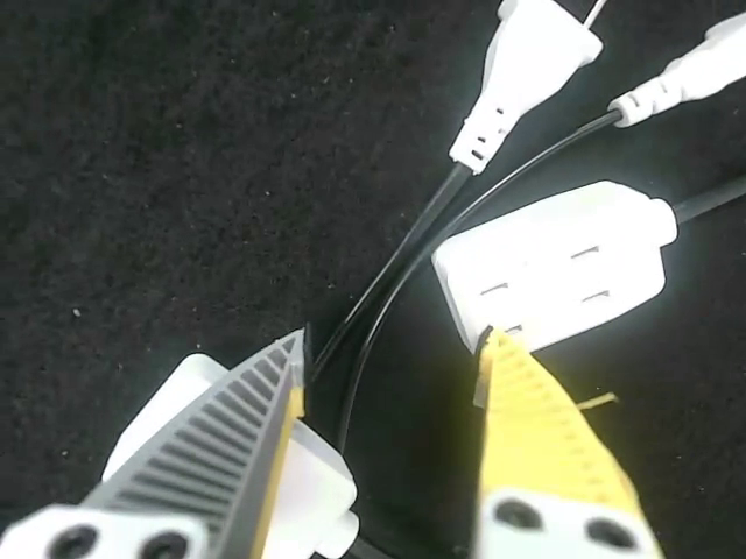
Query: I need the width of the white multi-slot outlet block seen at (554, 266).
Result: 3.0 cm
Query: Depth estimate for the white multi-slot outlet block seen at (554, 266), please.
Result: 11.5 cm
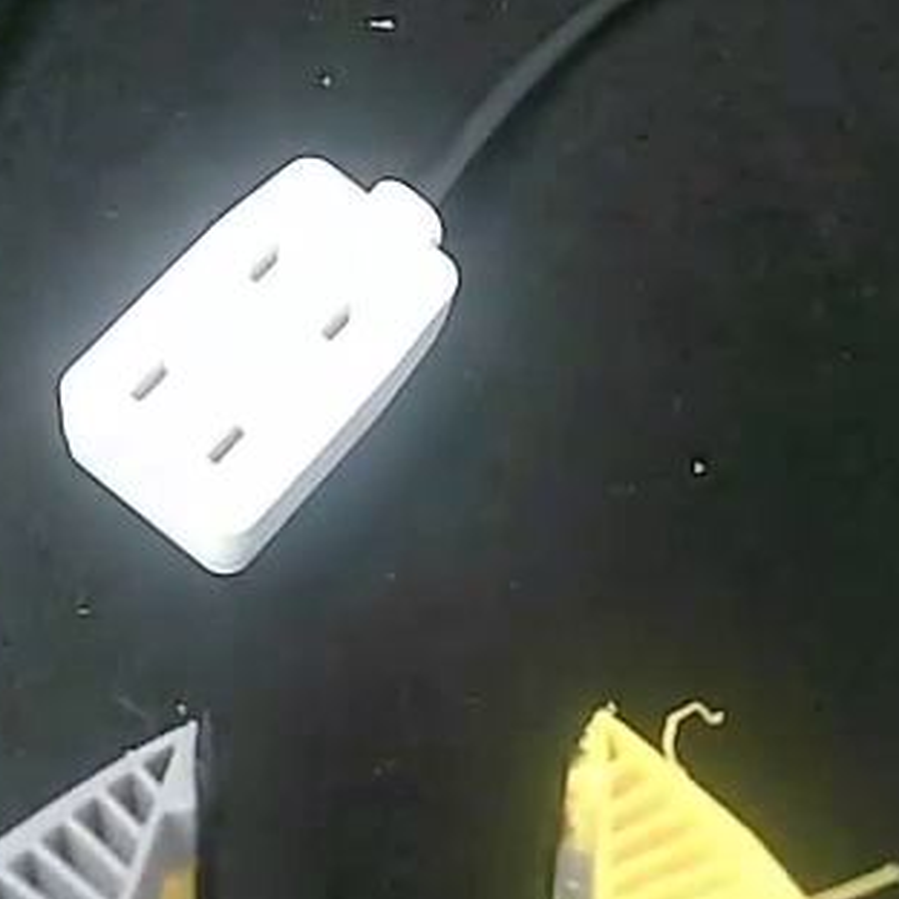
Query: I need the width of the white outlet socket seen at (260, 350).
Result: 3.1 cm
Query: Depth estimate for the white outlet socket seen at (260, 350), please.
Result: 16.0 cm
